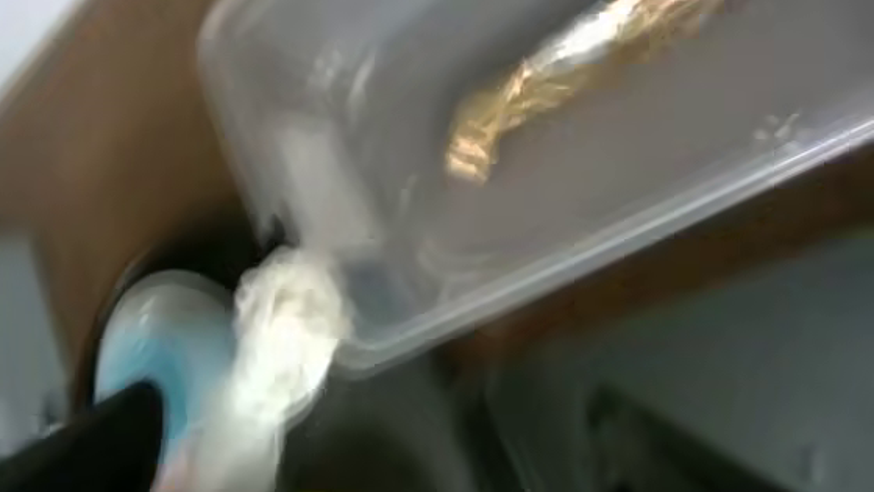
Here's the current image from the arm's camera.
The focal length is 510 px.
The foil wrapper: lateral and vertical shift needed to align the TCP?

The offset is 11.4 centimeters to the right and 5.3 centimeters up.

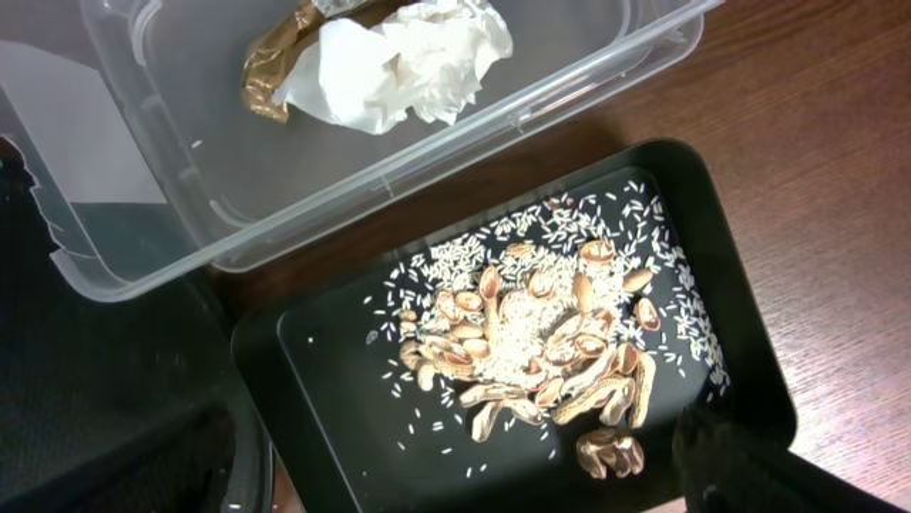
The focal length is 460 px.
The white tissue seen at column 413, row 63: lateral and vertical shift needed to align the TCP?

The offset is 1.9 centimeters to the left and 6.3 centimeters up.

